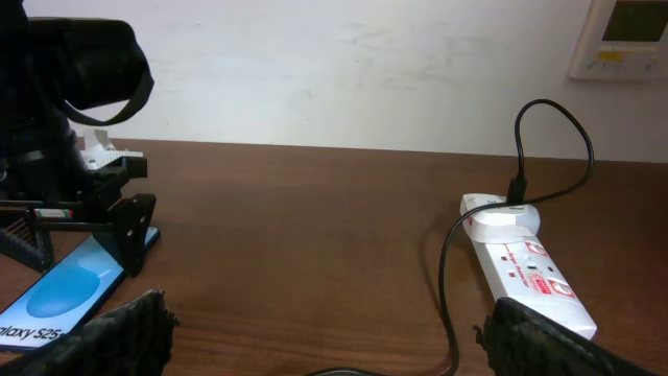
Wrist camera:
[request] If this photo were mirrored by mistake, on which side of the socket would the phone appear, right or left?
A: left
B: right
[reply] B
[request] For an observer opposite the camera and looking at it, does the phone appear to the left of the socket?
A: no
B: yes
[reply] A
